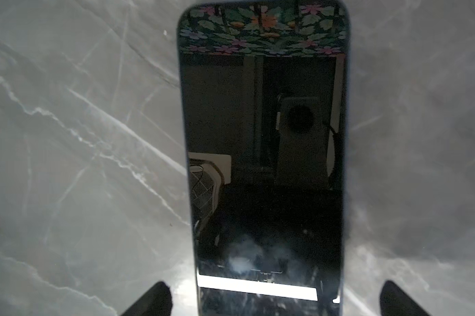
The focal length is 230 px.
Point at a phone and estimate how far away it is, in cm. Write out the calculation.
Position in the image: (262, 51)
Endpoints: (189, 169), (343, 169)
Size in the image = 343 - 189 = 154 px
Real size ~ 7.4 cm
Distance = focal length * real size / size in the image = 230 * 7.4 / 154 = 11.1 cm
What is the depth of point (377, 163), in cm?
10.6
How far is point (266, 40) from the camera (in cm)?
10.1
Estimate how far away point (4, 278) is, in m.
0.134
